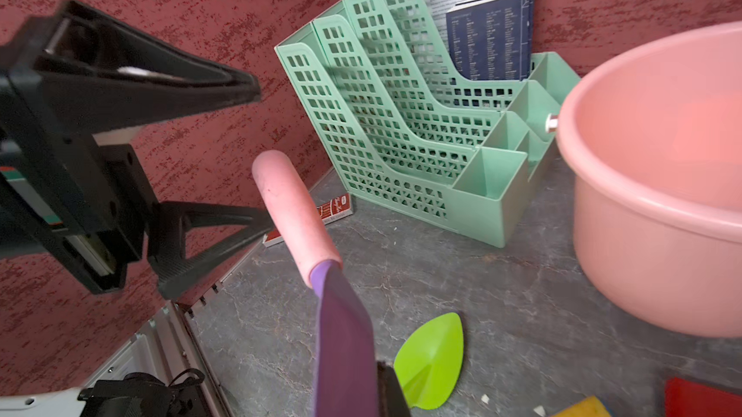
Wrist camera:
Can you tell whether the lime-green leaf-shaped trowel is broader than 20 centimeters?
No

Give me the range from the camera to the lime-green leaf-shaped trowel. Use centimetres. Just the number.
33.9

